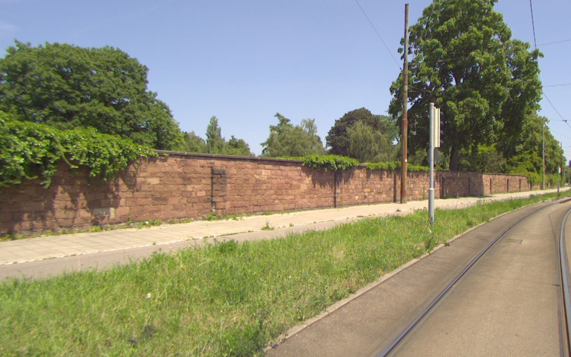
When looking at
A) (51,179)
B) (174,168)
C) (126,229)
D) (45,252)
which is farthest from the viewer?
(174,168)

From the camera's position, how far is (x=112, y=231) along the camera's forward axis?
10686 mm

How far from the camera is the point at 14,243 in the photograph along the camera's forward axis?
893cm

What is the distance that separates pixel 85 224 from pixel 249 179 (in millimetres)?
5556

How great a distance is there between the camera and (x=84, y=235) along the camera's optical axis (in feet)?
32.9

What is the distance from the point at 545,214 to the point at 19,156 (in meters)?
18.4

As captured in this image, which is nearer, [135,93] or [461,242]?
[461,242]

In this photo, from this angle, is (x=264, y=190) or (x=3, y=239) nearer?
(x=3, y=239)

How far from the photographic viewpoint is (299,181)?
1671 centimetres

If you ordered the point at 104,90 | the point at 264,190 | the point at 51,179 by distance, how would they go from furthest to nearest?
the point at 104,90 > the point at 264,190 > the point at 51,179

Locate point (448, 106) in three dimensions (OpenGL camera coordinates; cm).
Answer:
(1139, 480, -2807)

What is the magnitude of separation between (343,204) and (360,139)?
2363 inches

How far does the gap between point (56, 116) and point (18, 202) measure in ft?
141

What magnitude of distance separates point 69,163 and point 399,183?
704 inches

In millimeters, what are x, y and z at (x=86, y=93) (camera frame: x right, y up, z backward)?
(-24667, 10273, -54601)

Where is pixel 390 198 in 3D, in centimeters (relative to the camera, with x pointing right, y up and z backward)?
(583, -106, -2258)

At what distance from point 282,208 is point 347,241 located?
25.0 feet

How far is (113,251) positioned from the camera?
27.2 ft

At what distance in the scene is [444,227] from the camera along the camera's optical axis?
10986mm

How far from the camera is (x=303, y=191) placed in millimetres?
16841

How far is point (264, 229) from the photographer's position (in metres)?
11.6

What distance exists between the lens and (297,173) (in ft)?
54.5

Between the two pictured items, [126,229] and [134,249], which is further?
[126,229]
